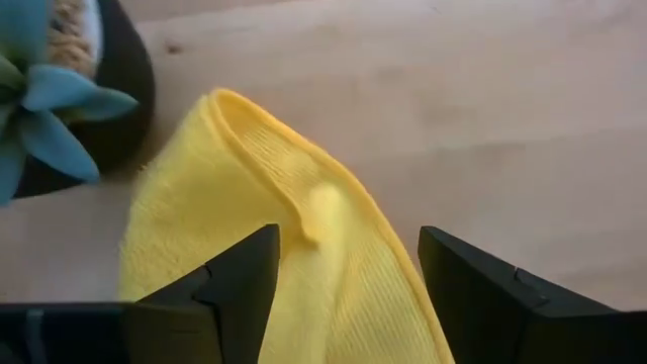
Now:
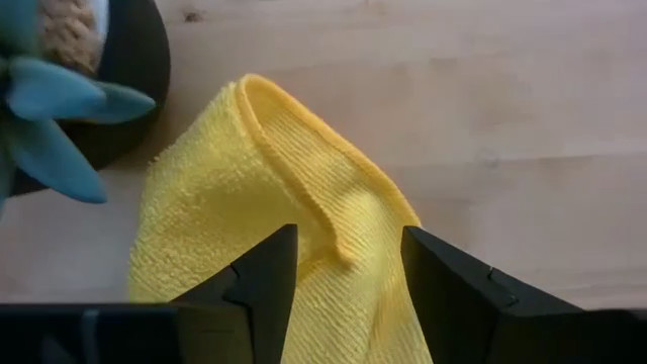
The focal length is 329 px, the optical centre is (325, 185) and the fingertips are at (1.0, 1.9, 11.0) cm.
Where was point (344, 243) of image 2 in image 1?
[310, 226]
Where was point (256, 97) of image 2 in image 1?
[226, 106]
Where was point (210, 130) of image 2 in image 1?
[188, 134]
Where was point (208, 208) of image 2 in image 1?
[190, 202]
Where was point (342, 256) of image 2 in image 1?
[307, 237]
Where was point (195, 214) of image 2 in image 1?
[179, 209]
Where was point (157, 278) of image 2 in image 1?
[145, 269]
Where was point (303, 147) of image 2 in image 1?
[271, 148]
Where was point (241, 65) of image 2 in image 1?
[216, 83]
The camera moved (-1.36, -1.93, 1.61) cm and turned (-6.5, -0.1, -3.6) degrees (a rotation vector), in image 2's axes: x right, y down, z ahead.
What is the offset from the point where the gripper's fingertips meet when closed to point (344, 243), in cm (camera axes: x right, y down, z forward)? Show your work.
Match in image 1: (310, 226)
Lens distortion: small
Without the rotation = (310, 226) rotated by (6.5, 0.1, 3.6) degrees = (309, 187)
Disparity in y = 187 - 243 = -56 px
Pixels from centre = 187 - 185 = 2 px
Depth = (focal length * move down - pixels from centre * move ahead) / disparity = (329 * (-1.93) - 2 * 1.61) / (-56) = (-634.97 - 3.22) / (-56) = -638.19 / (-56) = 11.4 cm
Right of the camera = (x - centre x) * depth / focal length = (344 - 325) * 11.4 / 329 = 0.7 cm
Down from the camera = (y - centre y) * depth / focal length = (243 - 185) * 11.4 / 329 = 2.0 cm
From the fingertips = (right, down, depth) - fingertips = (0.7, 2.0, 11.4) - (1.0, 1.9, 11.0) = (-0.3, 0.1, 0.4) cm
Between the fingers? yes
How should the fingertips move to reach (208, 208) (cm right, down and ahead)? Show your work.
Match in image 1: (190, 202)
Lens distortion: small
Without the rotation = (190, 202) rotated by (6.5, 0.1, 3.6) degrees = (191, 156)
Disparity in y = 156 - 208 = -52 px
Pixels from centre = 156 - 185 = -29 px
Depth = (focal length * move down - pixels from centre * move ahead) / disparity = (329 * (-1.93) - (-29) * 1.61) / (-52) = (-634.97 - (-46.69)) / (-52) = -588.28 / (-52) = 11.3 cm
Right of the camera = (x - centre x) * depth / focal length = (208 - 325) * 11.3 / 329 = -4.0 cm
Down from the camera = (y - centre y) * depth / focal length = (208 - 185) * 11.3 / 329 = 0.8 cm
From the fingertips = (right, down, depth) - fingertips = (-4.0, 0.8, 11.3) - (1.0, 1.9, 11.0) = (-5.0, -1.1, 0.3) cm
Between the fingers? no
